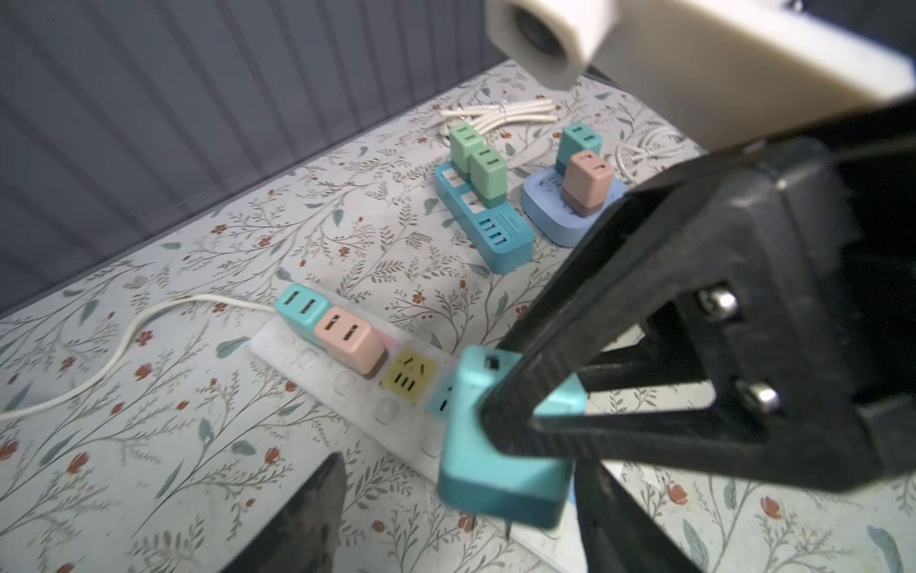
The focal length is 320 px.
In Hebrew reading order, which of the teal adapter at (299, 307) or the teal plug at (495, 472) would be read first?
The teal plug.
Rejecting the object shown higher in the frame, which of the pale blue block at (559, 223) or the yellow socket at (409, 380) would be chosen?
The yellow socket.
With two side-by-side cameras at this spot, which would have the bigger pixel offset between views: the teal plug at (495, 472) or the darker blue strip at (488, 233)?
The teal plug.
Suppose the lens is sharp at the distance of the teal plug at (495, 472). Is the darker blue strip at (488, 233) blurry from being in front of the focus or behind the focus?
Behind the focus.
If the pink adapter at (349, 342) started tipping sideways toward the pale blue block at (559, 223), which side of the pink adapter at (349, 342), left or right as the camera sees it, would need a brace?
Right.
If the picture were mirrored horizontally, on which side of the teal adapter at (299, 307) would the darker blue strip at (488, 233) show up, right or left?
Left.
